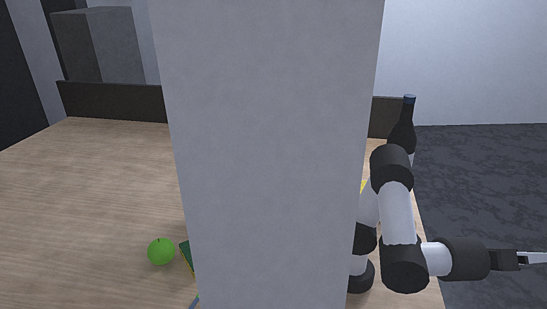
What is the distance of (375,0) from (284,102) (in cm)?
11.4

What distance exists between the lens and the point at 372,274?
690 mm

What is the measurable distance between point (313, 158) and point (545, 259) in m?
0.511

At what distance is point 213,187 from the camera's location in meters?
0.353

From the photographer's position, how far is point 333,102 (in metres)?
0.319

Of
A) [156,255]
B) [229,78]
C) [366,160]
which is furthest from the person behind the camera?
[366,160]

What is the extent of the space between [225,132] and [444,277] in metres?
0.444

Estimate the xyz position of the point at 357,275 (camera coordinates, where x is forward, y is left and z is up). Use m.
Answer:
(0.686, -0.171, -0.247)

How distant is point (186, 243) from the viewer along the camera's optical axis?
78.3cm

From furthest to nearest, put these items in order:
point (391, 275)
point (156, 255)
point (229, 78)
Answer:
point (156, 255) → point (391, 275) → point (229, 78)

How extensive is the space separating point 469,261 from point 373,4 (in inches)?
17.24

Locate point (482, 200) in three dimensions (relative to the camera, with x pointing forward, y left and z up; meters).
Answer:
(2.392, -1.483, -0.327)

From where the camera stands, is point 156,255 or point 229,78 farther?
point 156,255

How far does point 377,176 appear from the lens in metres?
0.557

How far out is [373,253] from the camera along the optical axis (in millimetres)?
786

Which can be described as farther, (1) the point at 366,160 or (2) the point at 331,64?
(1) the point at 366,160

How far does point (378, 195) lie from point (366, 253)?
0.450 ft

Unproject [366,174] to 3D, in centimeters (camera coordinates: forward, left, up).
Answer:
(109.5, -30.2, -6.4)

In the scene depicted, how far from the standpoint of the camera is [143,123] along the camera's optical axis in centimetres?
148.9

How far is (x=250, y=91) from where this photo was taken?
0.307m

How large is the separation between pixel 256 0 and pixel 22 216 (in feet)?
3.234

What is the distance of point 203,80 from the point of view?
0.299 meters

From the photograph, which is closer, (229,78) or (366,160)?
(229,78)
